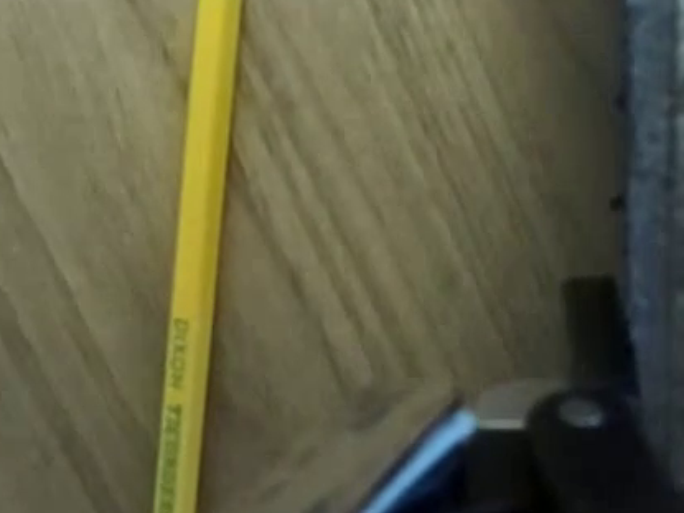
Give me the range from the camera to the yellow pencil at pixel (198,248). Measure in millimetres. 217 millimetres
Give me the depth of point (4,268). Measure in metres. 0.230 metres
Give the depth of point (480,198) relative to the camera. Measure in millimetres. 206 millimetres
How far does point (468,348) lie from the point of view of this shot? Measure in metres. 0.213 metres
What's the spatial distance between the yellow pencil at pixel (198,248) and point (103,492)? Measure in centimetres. 5.3 centimetres
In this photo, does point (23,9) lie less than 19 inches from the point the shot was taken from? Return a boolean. True
